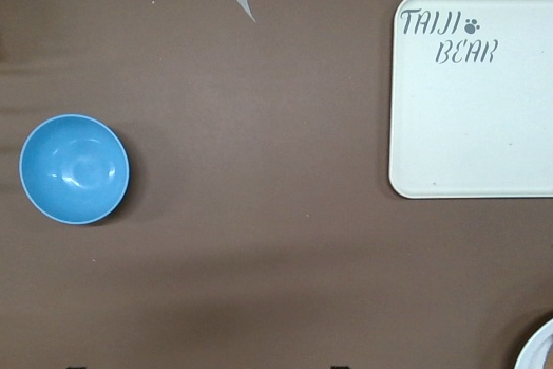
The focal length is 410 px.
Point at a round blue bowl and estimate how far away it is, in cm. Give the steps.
Location: (75, 167)
Opposite edges: (19, 169), (129, 169)
Apparent size = 129 - 19 = 110 px
Real size ≈ 13.4 cm
Depth = focal length · real size / apparent size = 410 · 13.4 / 110 = 49.9 cm
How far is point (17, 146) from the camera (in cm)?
54.1
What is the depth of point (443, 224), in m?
0.564
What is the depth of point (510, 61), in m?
0.537
